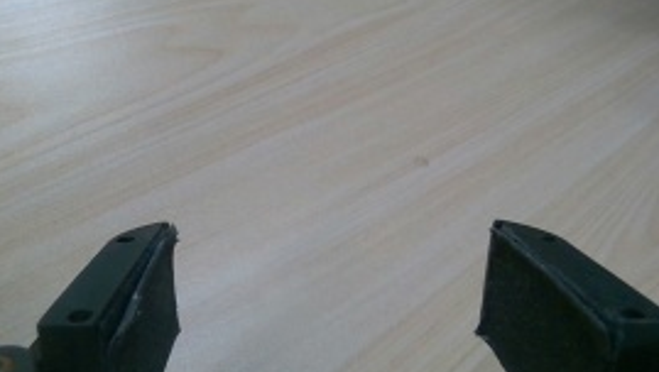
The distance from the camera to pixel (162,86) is 0.21 metres.
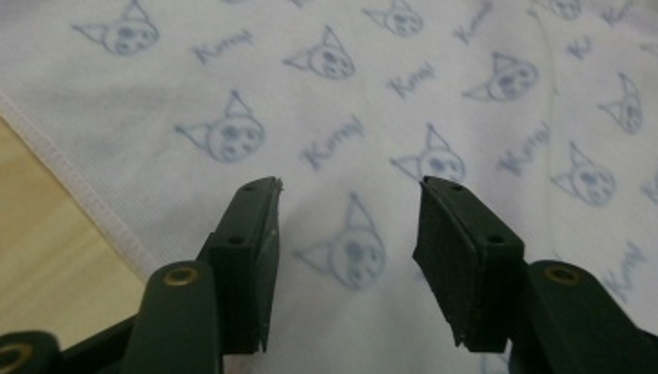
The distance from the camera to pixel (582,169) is 0.18 metres.
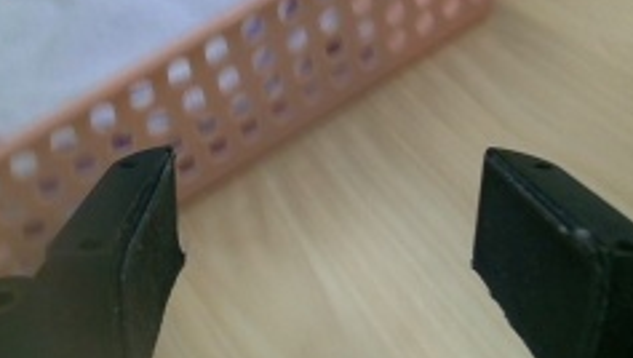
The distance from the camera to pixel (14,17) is 0.30 metres.
